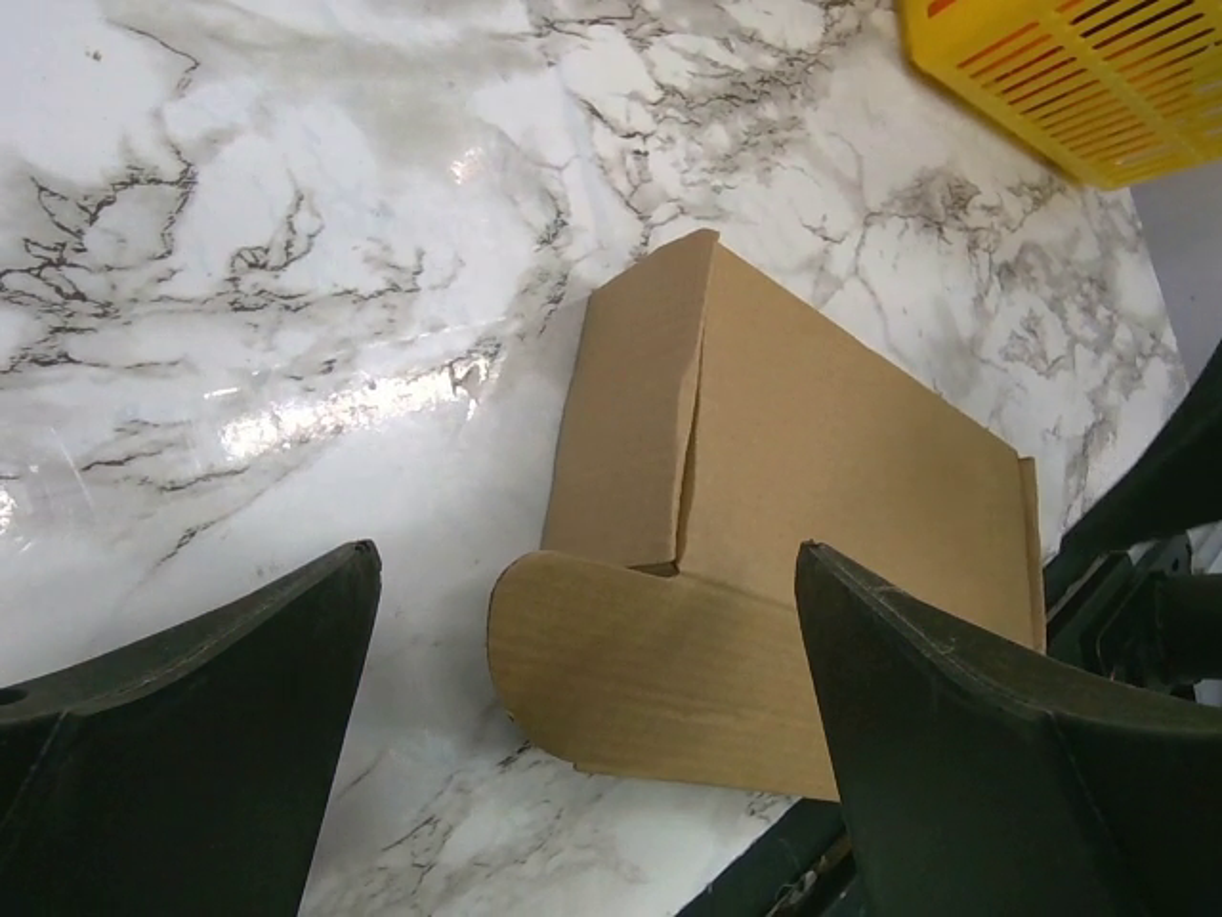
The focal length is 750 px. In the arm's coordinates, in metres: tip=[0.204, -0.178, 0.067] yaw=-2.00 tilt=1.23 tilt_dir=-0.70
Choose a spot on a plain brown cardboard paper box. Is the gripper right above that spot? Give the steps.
Plain brown cardboard paper box: pixel (736, 430)
Going straight down, the gripper lands at: (575, 563)
Gap right in the image ≈ 0.045 m
Gap up in the image ≈ 0.036 m
Image right, in the arm's axes = (cos(yaw), sin(yaw)) = (cos(-2.00), sin(-2.00)) = (-0.416, -0.909)
Image up, in the arm's axes = (-sin(yaw), cos(yaw)) = (0.909, -0.416)
Move = gap right × image right + gap up × image up = 0.045 × (-0.416, -0.909) + 0.036 × (0.909, -0.416) = (0.014, -0.056) m
Target = tip + move = (0.204, -0.178) + (0.014, -0.056) = (0.218, -0.234) m
Distance to move = √(0.014² + (-0.056)²) = 0.058 m
Lined up (within 0.02 m)? 0.058 ≥ 0.02, so no
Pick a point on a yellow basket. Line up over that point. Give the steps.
Yellow basket: pixel (1110, 85)
Going straight down, the gripper lands at: (575, 563)
Gap right in the image ≈ 0.331 m
Gap up in the image ≈ 0.283 m
Image right, in the arm's axes = (cos(yaw), sin(yaw)) = (cos(-2.00), sin(-2.00)) = (-0.416, -0.909)
Image up, in the arm's axes = (-sin(yaw), cos(yaw)) = (0.909, -0.416)
Move = gap right × image right + gap up × image up = 0.331 × (-0.416, -0.909) + 0.283 × (0.909, -0.416) = (0.120, -0.419) m
Target = tip + move = (0.204, -0.178) + (0.120, -0.419) = (0.324, -0.597) m
Distance to move = √(0.120² + (-0.419)²) = 0.436 m
Lined up already (within 0.02 m)? 0.436 ≥ 0.02, so no
